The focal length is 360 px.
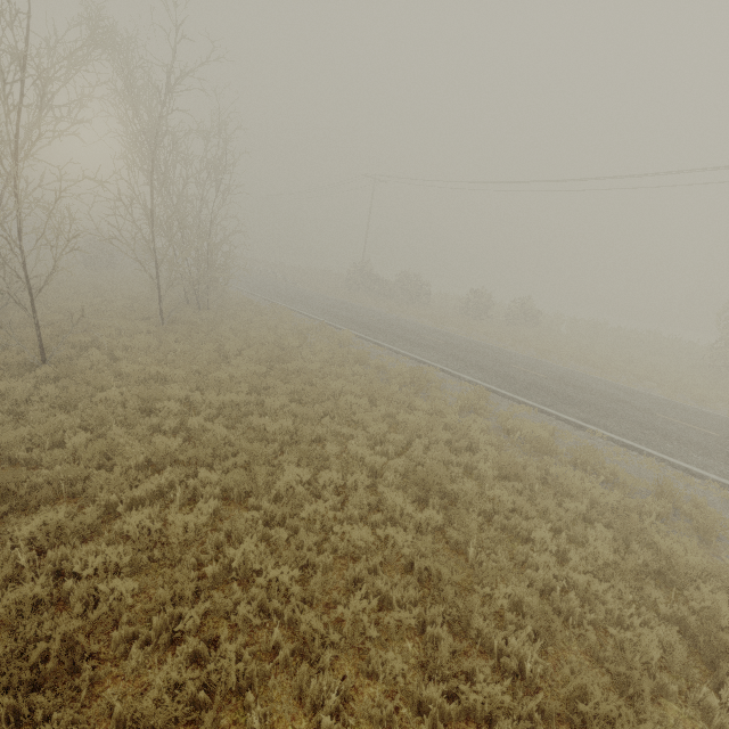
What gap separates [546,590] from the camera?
5.79m

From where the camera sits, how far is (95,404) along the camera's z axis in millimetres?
9320

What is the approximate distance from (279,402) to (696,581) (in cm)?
957

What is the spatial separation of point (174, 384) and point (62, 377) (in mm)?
3004

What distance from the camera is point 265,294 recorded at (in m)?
30.2

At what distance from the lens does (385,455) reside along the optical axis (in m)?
9.09

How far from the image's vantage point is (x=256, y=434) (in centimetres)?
881

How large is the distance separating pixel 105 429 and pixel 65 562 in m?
4.10

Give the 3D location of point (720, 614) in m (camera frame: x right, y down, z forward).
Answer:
(5.23, 3.67, 5.36)

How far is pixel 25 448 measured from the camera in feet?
24.8

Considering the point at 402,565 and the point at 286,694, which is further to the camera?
the point at 402,565

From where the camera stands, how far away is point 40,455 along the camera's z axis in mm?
7254

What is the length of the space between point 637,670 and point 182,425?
30.7ft

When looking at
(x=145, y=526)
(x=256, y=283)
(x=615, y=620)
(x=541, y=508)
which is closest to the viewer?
(x=615, y=620)

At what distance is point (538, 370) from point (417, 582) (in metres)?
14.2

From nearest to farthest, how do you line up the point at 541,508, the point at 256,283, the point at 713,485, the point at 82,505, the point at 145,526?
the point at 145,526 < the point at 82,505 < the point at 541,508 < the point at 713,485 < the point at 256,283

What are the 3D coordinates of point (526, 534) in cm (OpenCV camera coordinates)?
(303, 318, 680)

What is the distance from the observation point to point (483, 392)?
12.9 meters

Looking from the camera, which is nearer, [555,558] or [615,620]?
[615,620]

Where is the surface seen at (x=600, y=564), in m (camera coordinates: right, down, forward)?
(3.75, 3.17, 5.78)

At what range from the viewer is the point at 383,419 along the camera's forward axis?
33.6 feet

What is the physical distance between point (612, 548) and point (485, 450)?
3640mm

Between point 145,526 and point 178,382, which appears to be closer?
point 145,526
